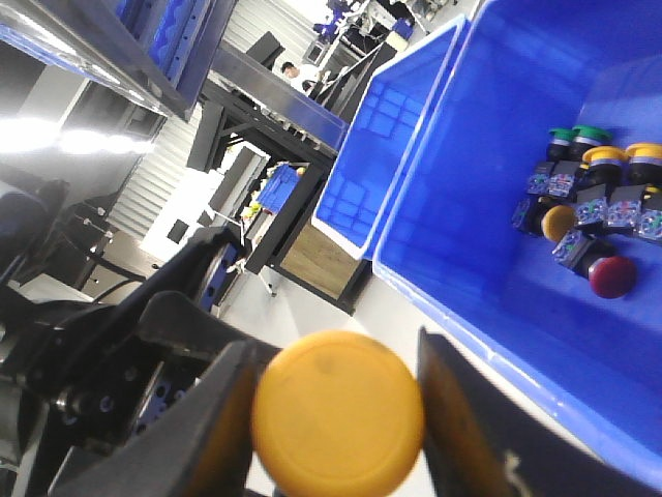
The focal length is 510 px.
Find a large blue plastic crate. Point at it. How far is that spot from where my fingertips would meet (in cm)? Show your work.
Where the fingertips would meet: pixel (337, 375), depth ≈ 11.7 cm
Large blue plastic crate: pixel (370, 166), depth ≈ 95.9 cm
Ahead = object depth − fingertip depth = 95.9 − 11.7 = 84.2 cm
Right of the fingertips ≈ 6.8 cm
Down from the fingertips ≈ -16.7 cm
Distance = √(ahead² + right² + down²) = √(84.2² + 6.8² + (-16.7)²) = 86.1 cm
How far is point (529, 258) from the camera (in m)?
0.544
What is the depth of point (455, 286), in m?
0.567
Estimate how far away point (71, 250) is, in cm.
16.8
